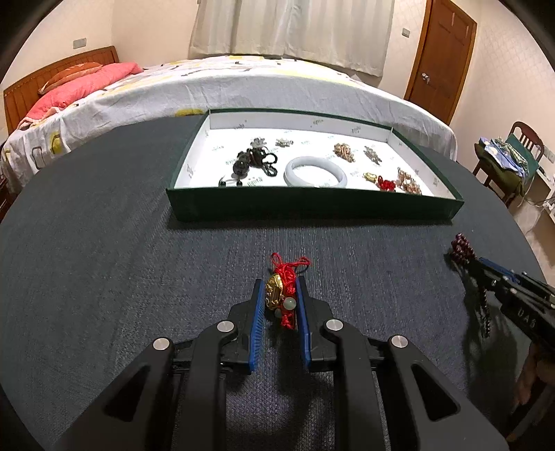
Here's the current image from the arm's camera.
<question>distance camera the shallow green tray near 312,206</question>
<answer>About 17.1 cm.</answer>
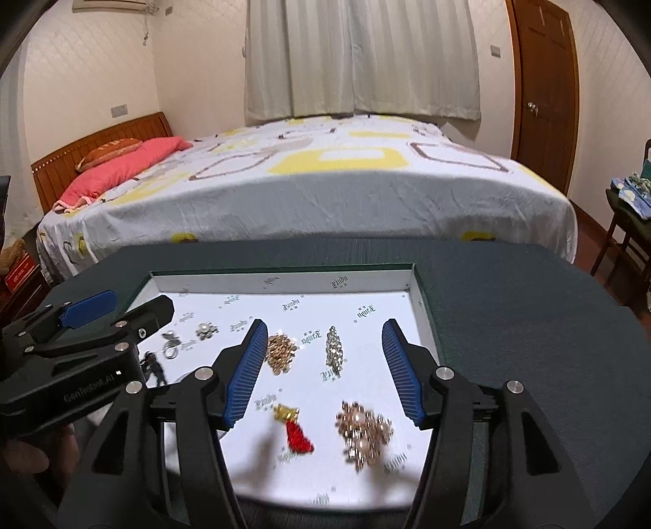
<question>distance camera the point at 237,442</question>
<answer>About 14.4 cm.</answer>
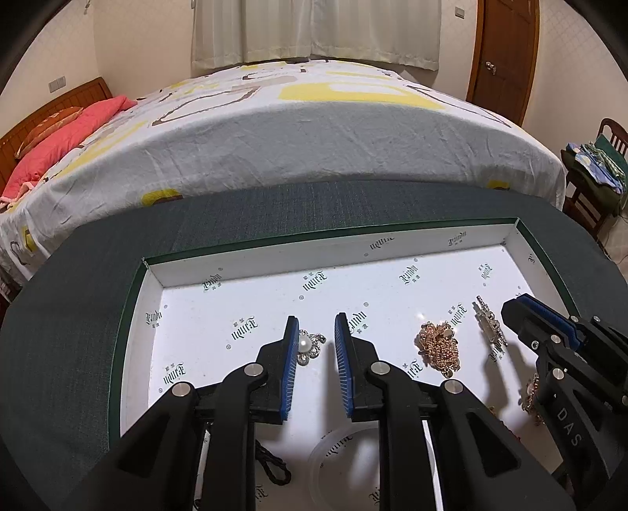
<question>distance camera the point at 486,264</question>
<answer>About 17.8 cm.</answer>
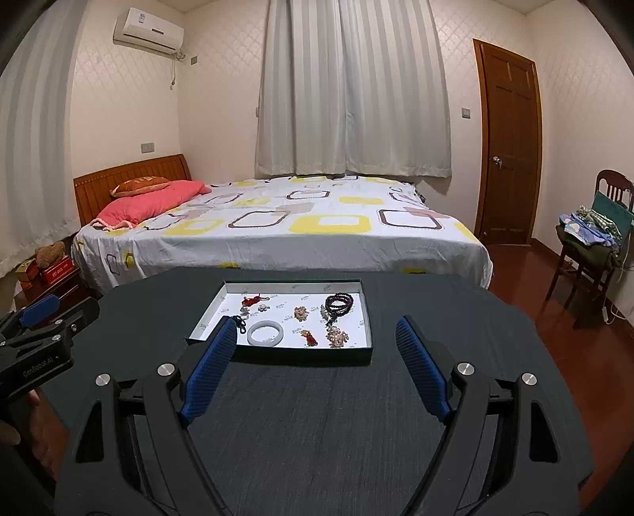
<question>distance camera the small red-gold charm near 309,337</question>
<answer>About 42.4 cm.</answer>
